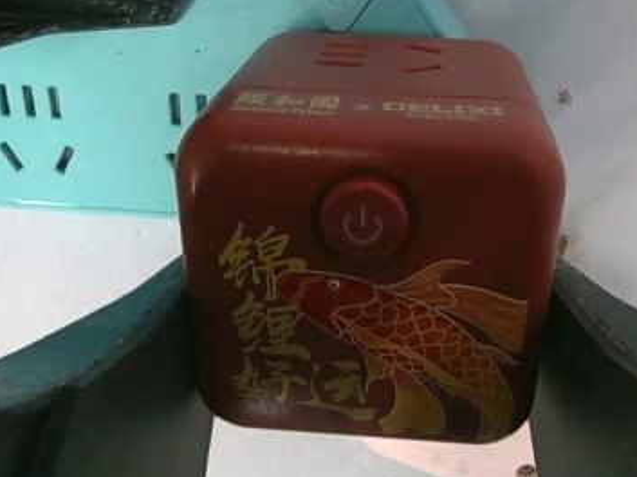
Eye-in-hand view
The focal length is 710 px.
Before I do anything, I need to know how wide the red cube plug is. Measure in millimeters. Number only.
55

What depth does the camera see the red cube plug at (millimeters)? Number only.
98

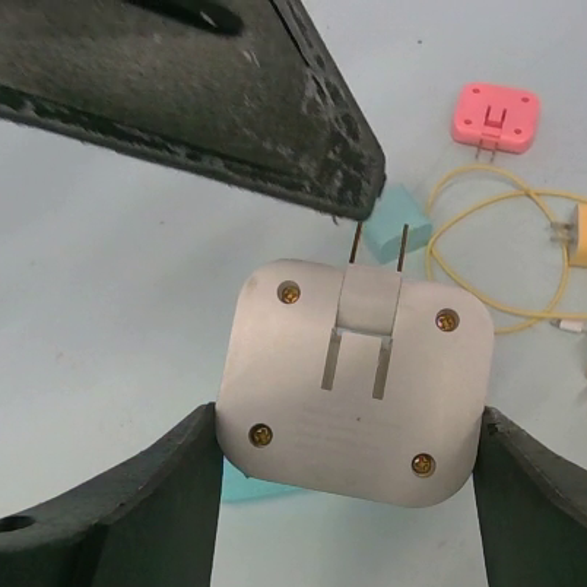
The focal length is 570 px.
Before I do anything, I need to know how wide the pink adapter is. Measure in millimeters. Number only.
65

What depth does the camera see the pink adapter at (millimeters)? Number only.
451

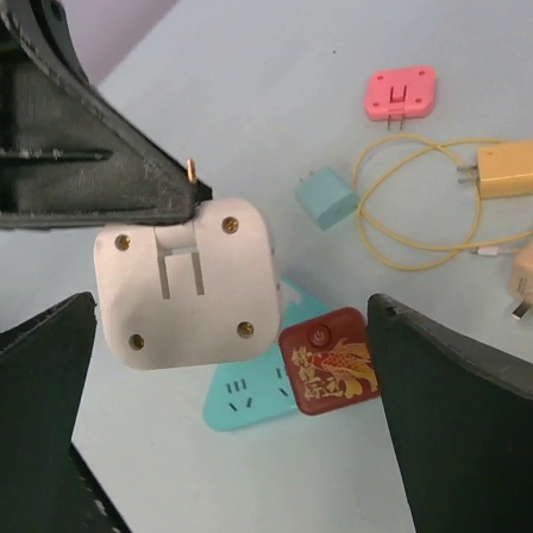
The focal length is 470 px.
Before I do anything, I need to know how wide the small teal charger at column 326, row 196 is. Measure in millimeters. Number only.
42

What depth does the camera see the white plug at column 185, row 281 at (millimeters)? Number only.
162

